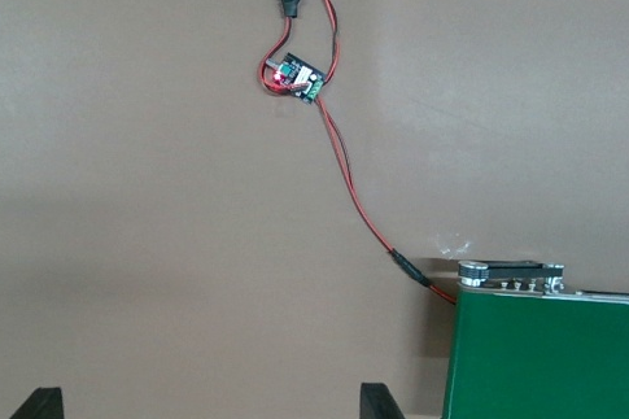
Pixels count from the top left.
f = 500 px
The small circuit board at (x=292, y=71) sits 423 millimeters from the gripper's fingertips.
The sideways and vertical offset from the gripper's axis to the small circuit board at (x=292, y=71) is 58 millimeters to the right and 172 millimeters up.
